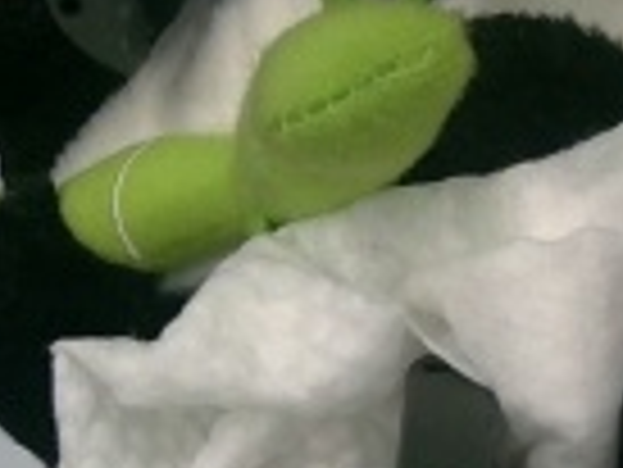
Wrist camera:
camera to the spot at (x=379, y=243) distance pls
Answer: 4.3 in
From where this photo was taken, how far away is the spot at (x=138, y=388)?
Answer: 4.3 in
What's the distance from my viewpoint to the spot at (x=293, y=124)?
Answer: 4.7 in
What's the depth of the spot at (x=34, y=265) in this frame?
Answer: 6.3 in
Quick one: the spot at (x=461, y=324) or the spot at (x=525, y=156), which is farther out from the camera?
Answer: the spot at (x=525, y=156)
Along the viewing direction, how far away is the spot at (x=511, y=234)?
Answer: 4.0 in
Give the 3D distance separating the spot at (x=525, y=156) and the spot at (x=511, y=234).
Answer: 0.9 in
